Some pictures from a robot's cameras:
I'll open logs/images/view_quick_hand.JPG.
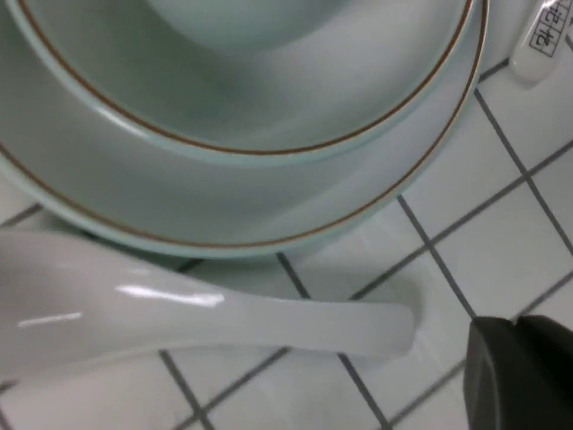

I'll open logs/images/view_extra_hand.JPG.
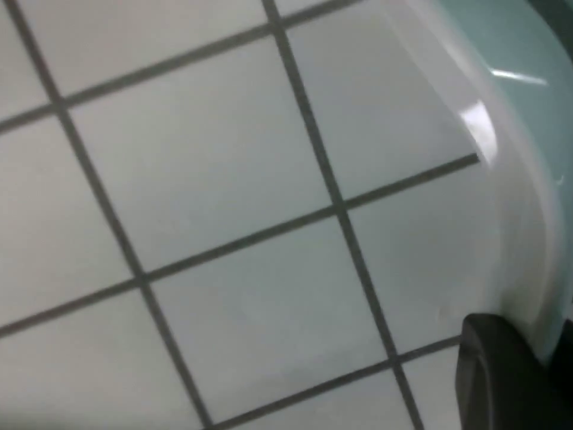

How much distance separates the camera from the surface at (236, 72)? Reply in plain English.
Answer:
It's 4.4 inches away.
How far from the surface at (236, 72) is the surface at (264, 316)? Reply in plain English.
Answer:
Close to 2.1 inches.
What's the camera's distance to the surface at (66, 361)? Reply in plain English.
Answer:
It's 4.8 inches away.
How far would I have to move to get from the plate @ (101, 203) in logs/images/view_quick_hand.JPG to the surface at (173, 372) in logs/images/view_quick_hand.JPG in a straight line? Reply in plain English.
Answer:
2.3 inches or so.
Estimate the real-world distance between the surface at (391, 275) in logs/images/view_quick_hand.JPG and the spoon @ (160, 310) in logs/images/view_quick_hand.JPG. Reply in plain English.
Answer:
approx 3.3 inches
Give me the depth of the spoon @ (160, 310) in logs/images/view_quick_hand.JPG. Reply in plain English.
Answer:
7.0 inches.
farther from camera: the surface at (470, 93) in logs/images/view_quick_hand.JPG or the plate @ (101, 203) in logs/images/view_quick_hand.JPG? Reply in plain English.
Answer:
The surface at (470, 93) in logs/images/view_quick_hand.JPG, by depth.
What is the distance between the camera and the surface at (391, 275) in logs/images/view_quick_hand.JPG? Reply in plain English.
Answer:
I'd estimate 7.8 inches.
